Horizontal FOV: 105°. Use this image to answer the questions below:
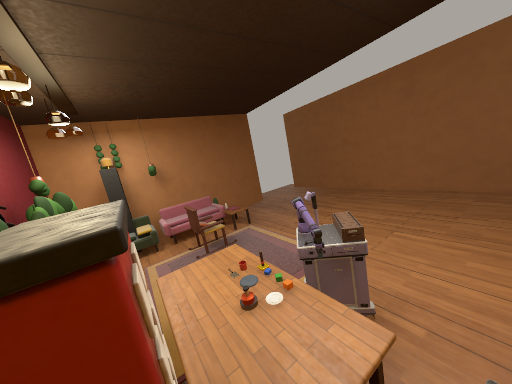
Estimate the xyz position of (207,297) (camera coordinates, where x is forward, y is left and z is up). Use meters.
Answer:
(1.840, 0.454, -0.988)

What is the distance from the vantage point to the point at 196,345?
1.362 m

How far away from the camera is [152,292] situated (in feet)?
11.212

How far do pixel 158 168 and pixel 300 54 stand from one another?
524.1cm

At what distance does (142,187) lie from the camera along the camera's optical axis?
6.275m

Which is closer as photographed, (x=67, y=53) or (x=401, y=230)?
(x=67, y=53)

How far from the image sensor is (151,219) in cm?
645.3

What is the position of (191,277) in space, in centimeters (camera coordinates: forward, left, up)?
(223.5, 73.4, -97.3)

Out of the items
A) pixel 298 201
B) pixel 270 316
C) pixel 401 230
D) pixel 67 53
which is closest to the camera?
pixel 270 316

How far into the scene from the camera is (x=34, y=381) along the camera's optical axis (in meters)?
0.285

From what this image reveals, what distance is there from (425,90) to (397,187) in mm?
2893

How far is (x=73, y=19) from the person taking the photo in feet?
7.057

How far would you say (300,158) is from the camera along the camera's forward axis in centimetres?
977.1

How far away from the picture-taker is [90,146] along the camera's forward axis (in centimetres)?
553.6

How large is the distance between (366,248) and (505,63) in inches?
233.68

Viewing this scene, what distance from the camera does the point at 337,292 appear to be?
212.8cm

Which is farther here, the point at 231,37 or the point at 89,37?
the point at 231,37

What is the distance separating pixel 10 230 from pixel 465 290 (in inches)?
146.07

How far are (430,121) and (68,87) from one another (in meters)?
8.461

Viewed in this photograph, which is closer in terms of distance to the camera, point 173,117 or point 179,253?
point 179,253

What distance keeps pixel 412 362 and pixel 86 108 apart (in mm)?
6901

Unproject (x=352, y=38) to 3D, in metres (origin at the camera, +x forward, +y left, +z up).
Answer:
(3.741, -1.837, 2.923)

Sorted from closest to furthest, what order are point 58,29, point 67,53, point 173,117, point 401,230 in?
point 58,29
point 67,53
point 401,230
point 173,117
